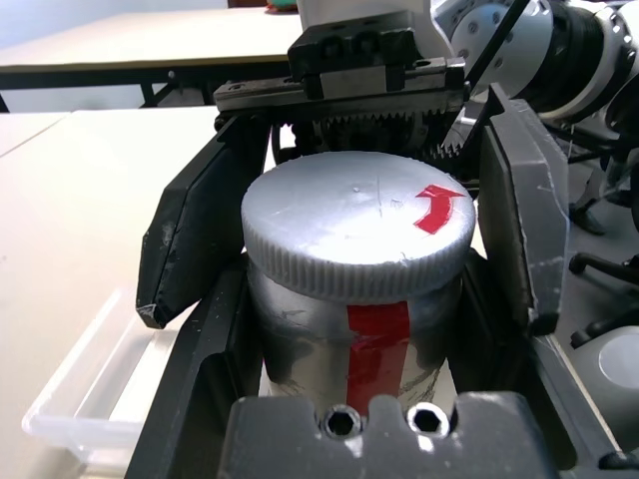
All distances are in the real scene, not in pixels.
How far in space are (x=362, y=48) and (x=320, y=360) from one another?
0.294 ft

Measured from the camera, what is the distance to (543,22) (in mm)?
209

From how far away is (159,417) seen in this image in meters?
0.074

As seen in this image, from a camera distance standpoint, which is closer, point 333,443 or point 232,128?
point 333,443

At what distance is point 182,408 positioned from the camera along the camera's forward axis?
74 millimetres

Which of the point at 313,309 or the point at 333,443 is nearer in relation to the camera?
the point at 333,443

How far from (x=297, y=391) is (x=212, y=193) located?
0.059 m

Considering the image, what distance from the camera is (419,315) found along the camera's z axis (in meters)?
0.089

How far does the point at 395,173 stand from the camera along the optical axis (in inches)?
4.25

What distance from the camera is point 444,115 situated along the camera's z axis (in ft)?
0.428

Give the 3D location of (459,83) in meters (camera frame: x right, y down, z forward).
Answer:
(0.042, -0.048, 0.118)

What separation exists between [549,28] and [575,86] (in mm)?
46

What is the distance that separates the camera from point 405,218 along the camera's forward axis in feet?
0.297

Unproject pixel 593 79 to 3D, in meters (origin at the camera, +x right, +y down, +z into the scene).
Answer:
(0.165, -0.099, 0.236)

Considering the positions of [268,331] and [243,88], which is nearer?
[268,331]

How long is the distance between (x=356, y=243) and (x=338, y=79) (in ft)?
0.217

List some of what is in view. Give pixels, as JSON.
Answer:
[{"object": "shallow square clear plastic box", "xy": [85, 399]}]

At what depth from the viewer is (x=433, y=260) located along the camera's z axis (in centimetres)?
8.2
